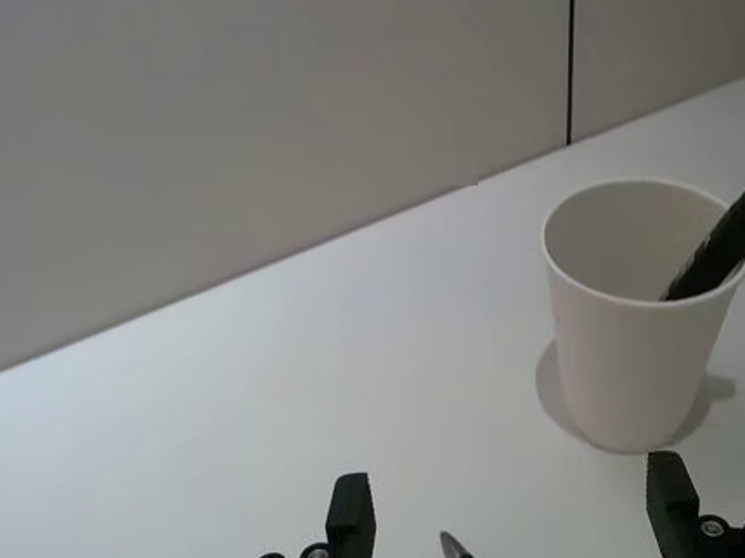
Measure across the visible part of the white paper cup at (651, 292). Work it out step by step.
True span ≈ 13.5 cm
Endpoints: (637, 181), (671, 437)
Span in the image = √((671 - 637)² + (437 - 181)²) = 258 px
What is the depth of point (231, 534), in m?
0.336
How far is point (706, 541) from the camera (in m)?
0.151
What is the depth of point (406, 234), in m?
0.515
